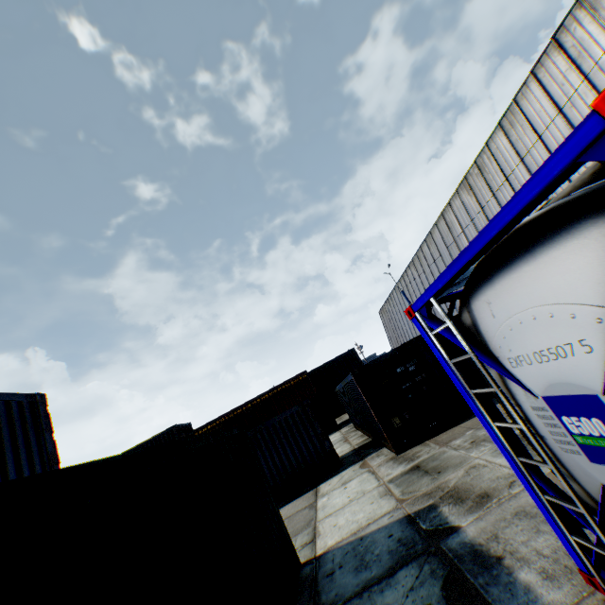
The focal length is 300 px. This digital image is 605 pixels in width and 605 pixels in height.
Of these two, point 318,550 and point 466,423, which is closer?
point 318,550

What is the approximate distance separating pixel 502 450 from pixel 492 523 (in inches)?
82.0

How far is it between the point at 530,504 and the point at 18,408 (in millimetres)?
10001

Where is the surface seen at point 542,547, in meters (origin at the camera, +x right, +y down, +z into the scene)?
(2.75, 2.81, 3.47)

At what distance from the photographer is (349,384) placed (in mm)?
13195

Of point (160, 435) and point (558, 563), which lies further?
point (160, 435)

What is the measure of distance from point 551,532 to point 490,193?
69.3 feet

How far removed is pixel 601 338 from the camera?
1.66 metres

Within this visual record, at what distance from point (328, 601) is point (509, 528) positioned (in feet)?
9.40

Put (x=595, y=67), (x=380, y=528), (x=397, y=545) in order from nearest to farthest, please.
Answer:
(x=397, y=545) < (x=380, y=528) < (x=595, y=67)

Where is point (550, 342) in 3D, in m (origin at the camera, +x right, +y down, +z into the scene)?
(1.62, 0.26, 1.97)

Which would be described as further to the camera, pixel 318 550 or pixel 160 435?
pixel 160 435

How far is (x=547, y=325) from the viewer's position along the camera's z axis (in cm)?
196

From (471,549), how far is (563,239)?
173 inches

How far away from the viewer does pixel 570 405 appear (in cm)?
201

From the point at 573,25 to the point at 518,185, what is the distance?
6920 mm

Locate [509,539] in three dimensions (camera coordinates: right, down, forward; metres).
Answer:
(2.64, 3.02, 3.85)

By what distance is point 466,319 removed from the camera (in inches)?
118

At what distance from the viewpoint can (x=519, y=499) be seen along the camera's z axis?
14.8ft

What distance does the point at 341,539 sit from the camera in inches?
248

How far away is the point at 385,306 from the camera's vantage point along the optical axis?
48844 millimetres

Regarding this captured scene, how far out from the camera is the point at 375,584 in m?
4.38

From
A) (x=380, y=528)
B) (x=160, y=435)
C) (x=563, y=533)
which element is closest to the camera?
(x=563, y=533)
